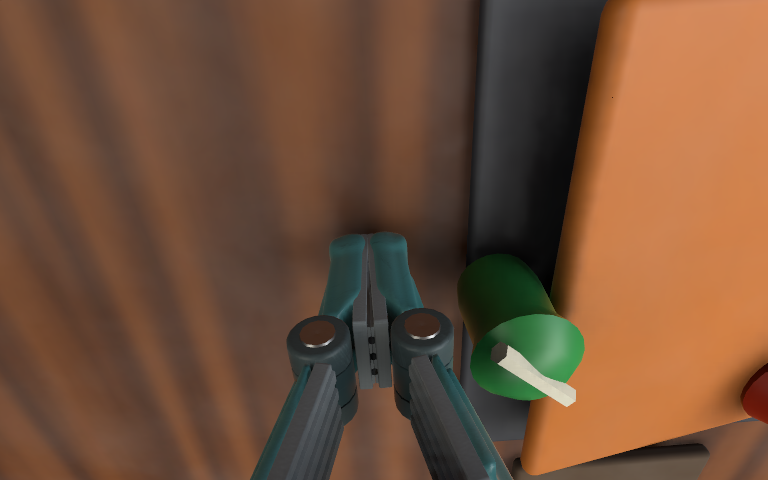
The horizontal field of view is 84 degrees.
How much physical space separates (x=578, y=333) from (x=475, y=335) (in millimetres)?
27

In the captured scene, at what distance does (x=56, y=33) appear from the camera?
114mm

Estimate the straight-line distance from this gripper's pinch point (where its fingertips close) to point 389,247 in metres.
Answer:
0.01

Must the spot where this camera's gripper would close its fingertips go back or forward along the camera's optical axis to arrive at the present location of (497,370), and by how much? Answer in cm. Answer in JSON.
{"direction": "back", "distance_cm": 2.3}

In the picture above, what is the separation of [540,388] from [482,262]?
42 mm

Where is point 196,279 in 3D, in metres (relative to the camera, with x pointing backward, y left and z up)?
(-0.155, 0.068, -0.014)

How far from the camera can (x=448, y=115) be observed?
0.425 feet

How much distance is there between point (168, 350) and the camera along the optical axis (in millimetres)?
172

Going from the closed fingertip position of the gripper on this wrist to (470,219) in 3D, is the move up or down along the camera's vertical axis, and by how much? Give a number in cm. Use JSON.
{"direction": "up", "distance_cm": 2.2}

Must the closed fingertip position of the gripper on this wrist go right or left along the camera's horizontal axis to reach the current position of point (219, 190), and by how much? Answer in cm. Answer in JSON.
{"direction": "left", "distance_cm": 4.9}

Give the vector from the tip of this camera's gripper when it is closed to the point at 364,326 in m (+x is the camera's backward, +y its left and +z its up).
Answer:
(0.032, 0.001, -0.006)

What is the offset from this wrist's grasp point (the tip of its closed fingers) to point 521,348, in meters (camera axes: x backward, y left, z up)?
(0.026, -0.039, -0.013)

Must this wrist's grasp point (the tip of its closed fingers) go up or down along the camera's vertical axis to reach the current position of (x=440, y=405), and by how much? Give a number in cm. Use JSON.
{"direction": "down", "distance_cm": 1.7}

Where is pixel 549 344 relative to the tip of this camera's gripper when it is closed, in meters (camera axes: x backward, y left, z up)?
(0.026, -0.047, -0.012)

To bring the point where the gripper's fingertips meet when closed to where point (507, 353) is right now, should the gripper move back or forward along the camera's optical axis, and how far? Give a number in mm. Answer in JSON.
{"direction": "back", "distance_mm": 29}

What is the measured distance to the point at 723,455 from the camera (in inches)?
9.04

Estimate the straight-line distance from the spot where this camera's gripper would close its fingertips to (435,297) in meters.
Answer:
0.04

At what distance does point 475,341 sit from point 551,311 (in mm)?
22

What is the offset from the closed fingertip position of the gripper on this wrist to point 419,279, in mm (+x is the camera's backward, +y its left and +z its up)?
(-25, -18, 0)

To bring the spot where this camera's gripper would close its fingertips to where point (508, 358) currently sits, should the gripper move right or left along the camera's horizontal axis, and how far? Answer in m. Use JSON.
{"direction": "right", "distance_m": 0.035}
